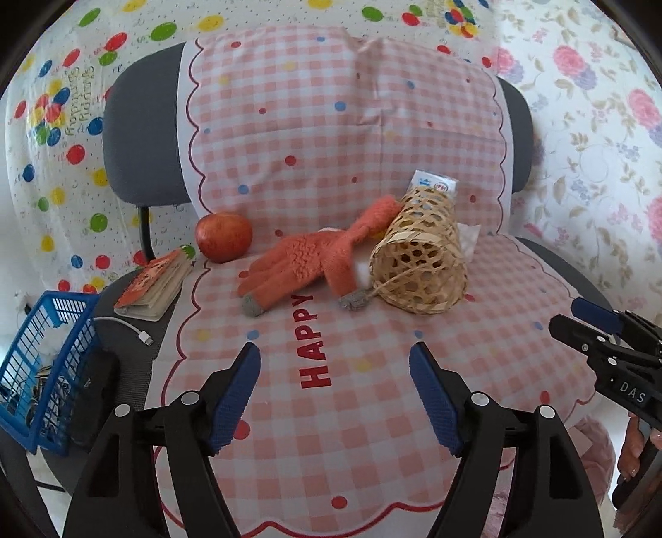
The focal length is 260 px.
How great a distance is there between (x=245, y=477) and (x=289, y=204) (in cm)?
32.9

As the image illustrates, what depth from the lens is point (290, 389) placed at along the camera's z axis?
0.582 ft

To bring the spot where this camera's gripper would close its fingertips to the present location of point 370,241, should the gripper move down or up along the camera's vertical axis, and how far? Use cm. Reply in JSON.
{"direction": "up", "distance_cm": 7.3}

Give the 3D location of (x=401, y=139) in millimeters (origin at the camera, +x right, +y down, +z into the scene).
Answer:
(100, -210, 325)

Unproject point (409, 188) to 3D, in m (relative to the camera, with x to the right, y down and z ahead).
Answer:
(0.118, -0.146, 0.367)

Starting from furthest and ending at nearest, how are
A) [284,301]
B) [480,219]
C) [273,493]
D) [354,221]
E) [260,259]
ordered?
[480,219] → [354,221] → [260,259] → [284,301] → [273,493]

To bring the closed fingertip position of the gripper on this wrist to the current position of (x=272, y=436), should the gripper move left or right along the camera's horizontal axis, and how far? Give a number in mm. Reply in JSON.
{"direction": "left", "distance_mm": 41}

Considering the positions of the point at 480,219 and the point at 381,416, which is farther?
the point at 480,219

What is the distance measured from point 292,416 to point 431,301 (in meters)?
0.164

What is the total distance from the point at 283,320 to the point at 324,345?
0.169 ft

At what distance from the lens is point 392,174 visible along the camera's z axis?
1.178ft

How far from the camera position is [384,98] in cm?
29.2

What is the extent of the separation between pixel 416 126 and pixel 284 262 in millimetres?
283

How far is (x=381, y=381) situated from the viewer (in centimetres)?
17.9

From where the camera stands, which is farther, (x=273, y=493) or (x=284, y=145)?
(x=284, y=145)

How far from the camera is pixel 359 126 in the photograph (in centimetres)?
30.1

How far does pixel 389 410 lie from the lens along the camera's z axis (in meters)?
0.160

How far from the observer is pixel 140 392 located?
0.520 feet

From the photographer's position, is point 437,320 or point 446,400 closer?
point 446,400

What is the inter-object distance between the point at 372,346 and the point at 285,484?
0.128m

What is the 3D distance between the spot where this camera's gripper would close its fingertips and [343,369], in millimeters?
69

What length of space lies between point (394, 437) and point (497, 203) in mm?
478

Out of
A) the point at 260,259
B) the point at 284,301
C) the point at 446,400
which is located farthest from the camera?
the point at 260,259

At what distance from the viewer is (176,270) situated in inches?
10.72

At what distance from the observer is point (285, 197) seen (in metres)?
0.343

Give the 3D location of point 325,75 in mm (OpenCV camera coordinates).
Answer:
(-10, -272, 255)

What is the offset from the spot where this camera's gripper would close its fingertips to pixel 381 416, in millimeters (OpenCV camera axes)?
(33, 58, 26)
